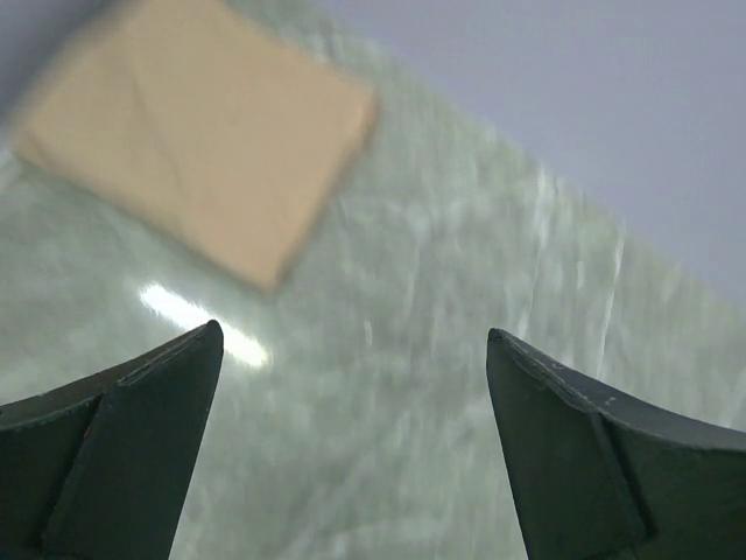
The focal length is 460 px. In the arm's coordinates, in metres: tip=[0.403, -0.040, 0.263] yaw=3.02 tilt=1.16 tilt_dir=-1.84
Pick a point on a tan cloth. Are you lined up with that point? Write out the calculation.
Tan cloth: pixel (180, 111)
Going straight down, the gripper lands at: (267, 374)
Gap right in the picture ≈ -0.094 m
Gap up in the picture ≈ 0.232 m
Picture right, in the arm's axes = (cos(yaw), sin(yaw)) = (cos(3.02), sin(3.02)) = (-0.993, 0.121)
Picture up, in the arm's axes = (-sin(yaw), cos(yaw)) = (-0.121, -0.993)
Move = gap right × picture right + gap up × picture up = -0.094 × (-0.993, 0.121) + 0.232 × (-0.121, -0.993) = (0.065, -0.242) m
Goal = tip + move = (0.403, -0.040) + (0.065, -0.242) = (0.468, -0.282) m
Distance to move = √(0.065² + (-0.242)²) = 0.251 m
Lined up (within 0.02 m)? 0.251 ≥ 0.02, so no
